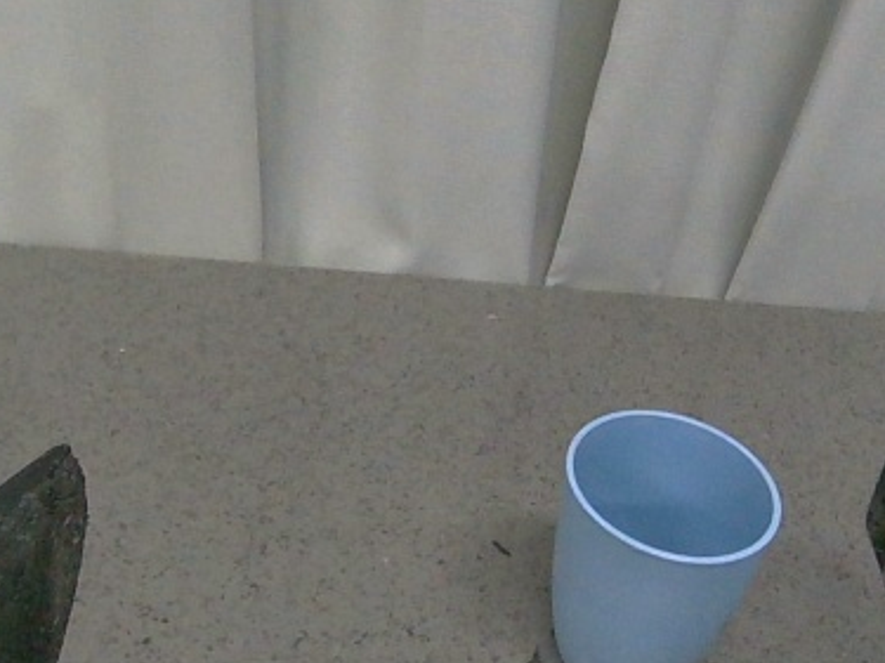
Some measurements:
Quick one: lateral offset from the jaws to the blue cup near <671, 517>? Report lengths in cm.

About 11.2cm right, I think.

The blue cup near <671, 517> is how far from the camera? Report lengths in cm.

About 40.0cm.

